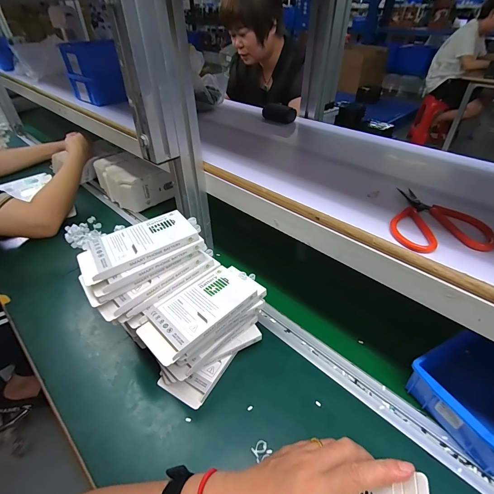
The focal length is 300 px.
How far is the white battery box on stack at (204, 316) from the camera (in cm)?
40.7
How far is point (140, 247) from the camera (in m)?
0.403
